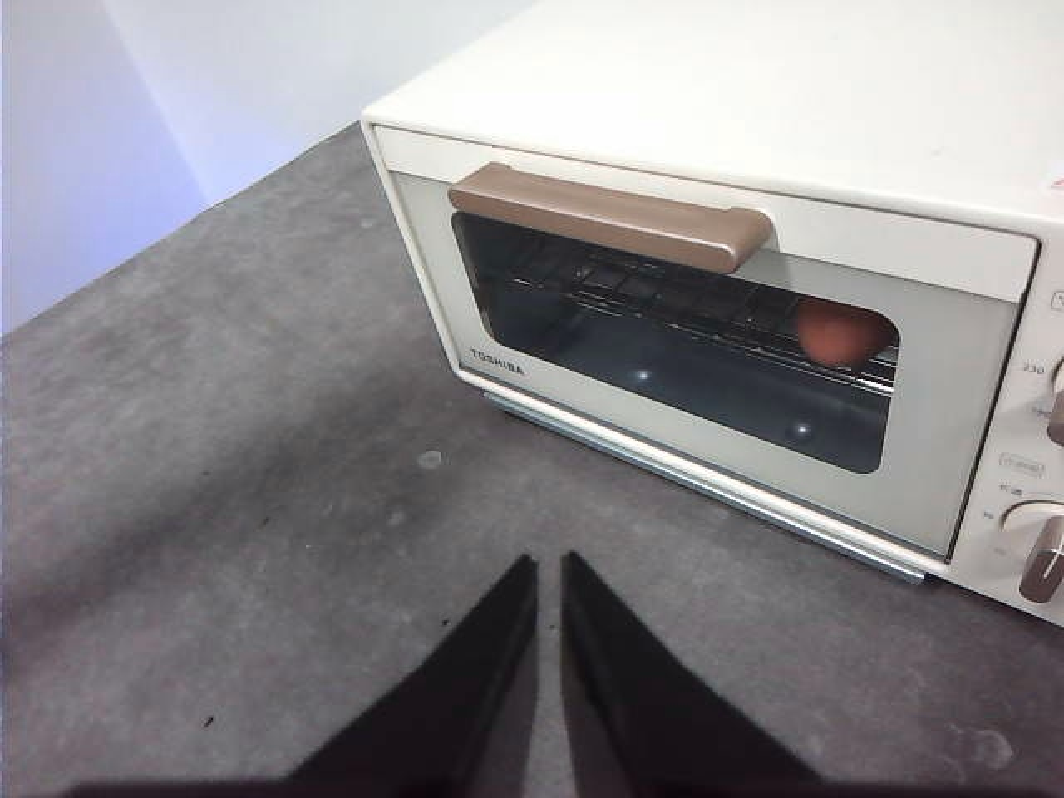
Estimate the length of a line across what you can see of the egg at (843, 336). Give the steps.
Actual size ≈ 3.9 cm
Edges: (797, 327), (887, 346)
Apparent size = √((887 - 797)² + (346 - 327)²) = 92 px
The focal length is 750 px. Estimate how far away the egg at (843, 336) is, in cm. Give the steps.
Distance from the camera = focal length × actual size / apparent size = 750 × 3.9 / 92 = 31.8 cm
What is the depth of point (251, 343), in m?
0.604
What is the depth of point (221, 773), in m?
0.349
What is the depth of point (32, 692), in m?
0.399
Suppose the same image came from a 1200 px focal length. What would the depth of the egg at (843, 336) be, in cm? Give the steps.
Distance from the camera = focal length × actual size / apparent size = 1200 × 3.9 / 92 = 50.9 cm
